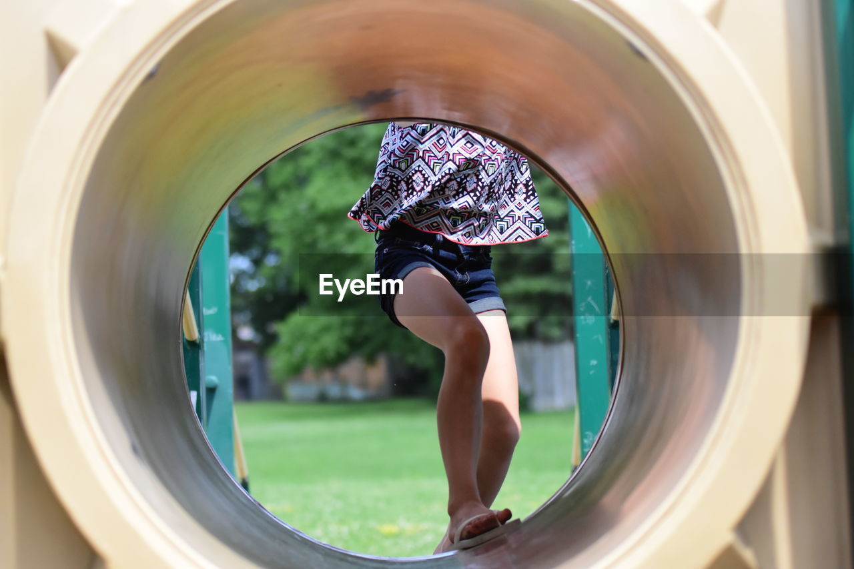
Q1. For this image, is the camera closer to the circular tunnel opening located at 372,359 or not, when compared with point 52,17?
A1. No

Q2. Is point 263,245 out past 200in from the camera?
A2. No

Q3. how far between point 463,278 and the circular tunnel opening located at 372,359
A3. 185.1cm

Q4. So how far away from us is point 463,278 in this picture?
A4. 59.4cm

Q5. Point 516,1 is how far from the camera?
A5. 47.5cm

